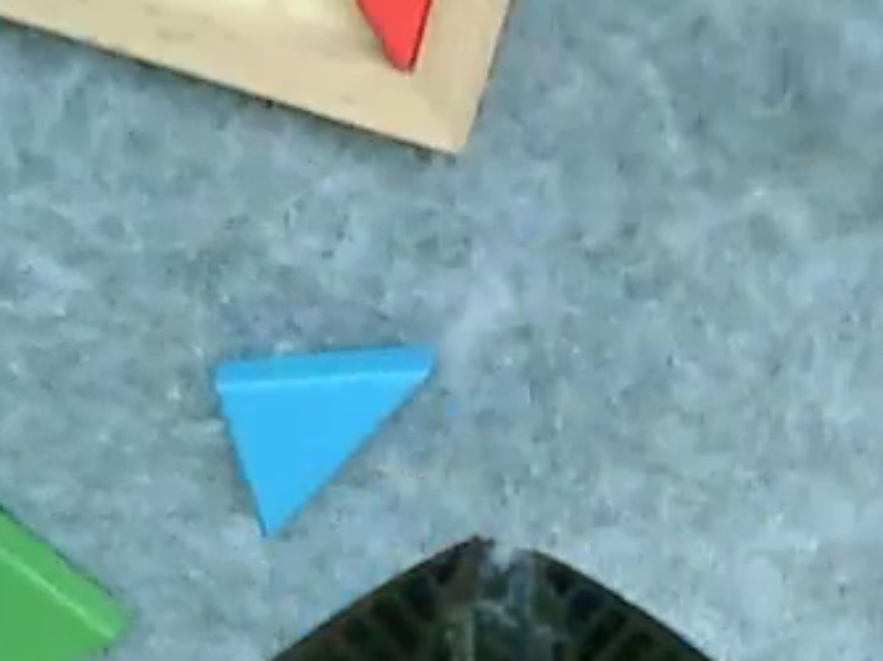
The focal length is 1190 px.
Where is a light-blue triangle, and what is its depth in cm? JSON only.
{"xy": [301, 412], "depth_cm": 18.7}
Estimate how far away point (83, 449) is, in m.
0.203
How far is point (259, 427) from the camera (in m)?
0.188
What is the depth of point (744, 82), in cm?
16.4
